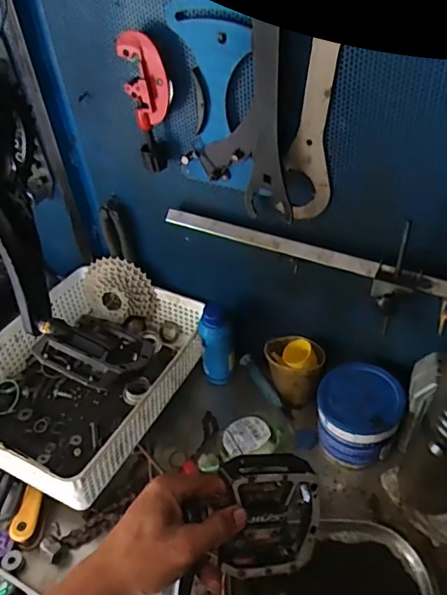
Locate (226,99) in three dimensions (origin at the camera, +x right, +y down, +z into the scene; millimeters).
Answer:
(3, -206, 540)

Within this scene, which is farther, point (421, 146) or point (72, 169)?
point (72, 169)

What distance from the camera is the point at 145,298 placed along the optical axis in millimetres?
799

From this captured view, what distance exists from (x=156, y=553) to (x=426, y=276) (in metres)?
0.380

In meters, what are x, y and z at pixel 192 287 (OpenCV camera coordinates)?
(-0.046, -0.015, 0.756)

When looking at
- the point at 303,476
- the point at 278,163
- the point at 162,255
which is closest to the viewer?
the point at 303,476

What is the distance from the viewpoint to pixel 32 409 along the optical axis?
70.7cm

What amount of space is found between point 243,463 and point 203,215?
1.109 feet

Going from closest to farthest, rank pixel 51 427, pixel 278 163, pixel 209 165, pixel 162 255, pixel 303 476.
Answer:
pixel 303 476 < pixel 278 163 < pixel 209 165 < pixel 51 427 < pixel 162 255

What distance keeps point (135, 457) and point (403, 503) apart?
0.348 m

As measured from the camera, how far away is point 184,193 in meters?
0.668

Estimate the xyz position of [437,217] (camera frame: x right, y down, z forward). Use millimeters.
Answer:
(211, -79, 510)

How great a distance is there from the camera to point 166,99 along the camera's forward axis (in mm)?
561

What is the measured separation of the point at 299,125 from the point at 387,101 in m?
0.088

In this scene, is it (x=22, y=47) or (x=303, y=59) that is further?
(x=22, y=47)

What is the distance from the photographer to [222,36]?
499mm

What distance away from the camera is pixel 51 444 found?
0.672 m

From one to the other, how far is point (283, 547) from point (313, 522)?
1.37 inches

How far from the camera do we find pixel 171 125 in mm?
605

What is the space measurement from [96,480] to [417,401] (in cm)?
38.7

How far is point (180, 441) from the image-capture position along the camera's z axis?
2.350ft

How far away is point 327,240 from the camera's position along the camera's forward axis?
23.39 inches
